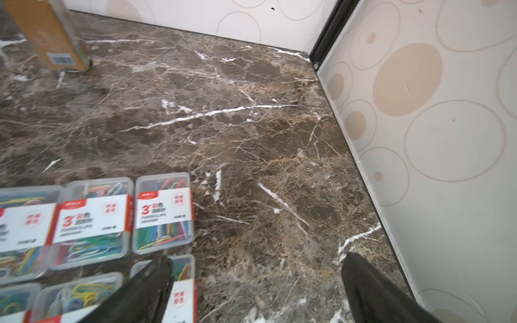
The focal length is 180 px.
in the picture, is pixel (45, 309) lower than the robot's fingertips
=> yes
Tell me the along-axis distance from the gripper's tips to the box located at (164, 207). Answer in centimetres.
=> 7.6cm
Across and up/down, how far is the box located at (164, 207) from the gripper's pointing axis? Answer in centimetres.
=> left by 9.3cm / down by 3.0cm
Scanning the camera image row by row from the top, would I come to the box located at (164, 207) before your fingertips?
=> yes
